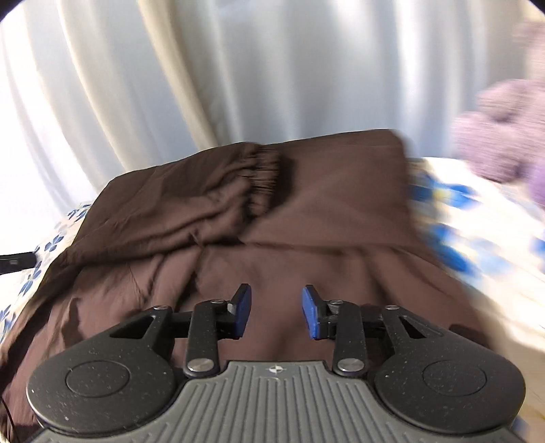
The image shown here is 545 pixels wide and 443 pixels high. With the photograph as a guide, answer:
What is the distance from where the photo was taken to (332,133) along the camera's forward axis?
502 millimetres

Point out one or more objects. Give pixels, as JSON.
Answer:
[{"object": "purple plush toy", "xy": [501, 146]}]

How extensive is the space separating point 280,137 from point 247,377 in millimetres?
529

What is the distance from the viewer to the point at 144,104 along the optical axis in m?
0.467

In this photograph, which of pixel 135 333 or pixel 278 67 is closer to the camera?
pixel 135 333

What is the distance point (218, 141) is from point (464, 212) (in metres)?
0.505

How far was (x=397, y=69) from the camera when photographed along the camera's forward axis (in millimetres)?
379

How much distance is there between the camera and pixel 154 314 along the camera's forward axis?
79 millimetres

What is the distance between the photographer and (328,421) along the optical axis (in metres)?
0.038

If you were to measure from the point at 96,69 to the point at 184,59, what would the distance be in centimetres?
22.7

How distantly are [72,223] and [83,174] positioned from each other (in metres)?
0.159

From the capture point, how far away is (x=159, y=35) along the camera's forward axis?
1.097ft

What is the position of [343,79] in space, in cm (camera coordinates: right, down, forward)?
(12.7, -29.2, 42.0)

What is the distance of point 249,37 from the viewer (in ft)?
1.243

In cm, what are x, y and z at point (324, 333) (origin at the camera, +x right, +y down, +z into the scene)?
(1.7, 3.8, 8.7)

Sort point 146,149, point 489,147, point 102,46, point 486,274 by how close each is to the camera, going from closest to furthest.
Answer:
point 486,274
point 489,147
point 102,46
point 146,149

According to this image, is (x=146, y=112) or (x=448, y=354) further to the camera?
(x=146, y=112)

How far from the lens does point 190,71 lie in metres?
0.423
